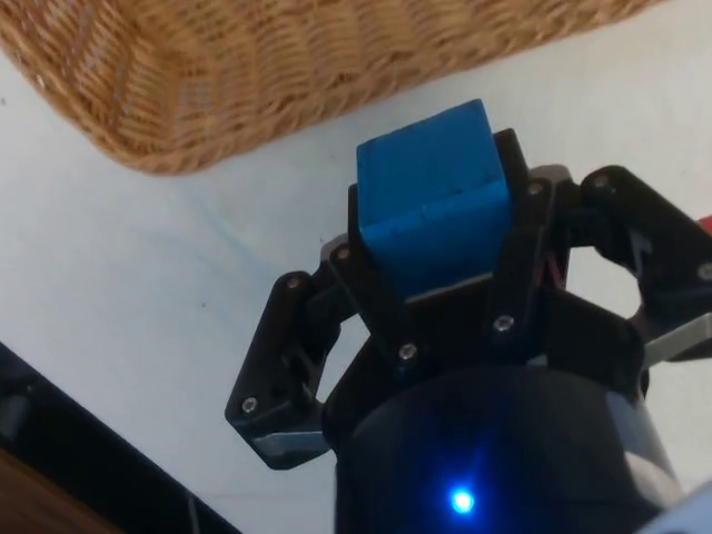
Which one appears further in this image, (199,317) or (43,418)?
(43,418)

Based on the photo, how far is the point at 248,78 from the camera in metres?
0.334

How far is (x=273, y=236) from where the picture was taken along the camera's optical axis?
0.448m

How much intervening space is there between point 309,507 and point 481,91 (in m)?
0.508

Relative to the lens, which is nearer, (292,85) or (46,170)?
(292,85)

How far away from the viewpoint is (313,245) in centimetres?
45.2

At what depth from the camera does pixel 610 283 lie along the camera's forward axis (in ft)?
1.526

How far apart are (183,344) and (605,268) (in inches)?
12.56

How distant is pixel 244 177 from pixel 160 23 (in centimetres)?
10.6

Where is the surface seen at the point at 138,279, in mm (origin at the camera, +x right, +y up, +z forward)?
(-156, 0, 483)

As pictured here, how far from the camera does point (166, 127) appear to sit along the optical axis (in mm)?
341

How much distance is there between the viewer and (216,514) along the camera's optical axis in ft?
2.445

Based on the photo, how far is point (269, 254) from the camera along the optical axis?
46.0cm

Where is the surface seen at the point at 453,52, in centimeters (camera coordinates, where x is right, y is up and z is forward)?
(4.1, 9.7, 29.2)

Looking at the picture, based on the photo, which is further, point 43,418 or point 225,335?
point 43,418

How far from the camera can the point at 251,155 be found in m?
0.403

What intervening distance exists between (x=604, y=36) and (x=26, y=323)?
447mm
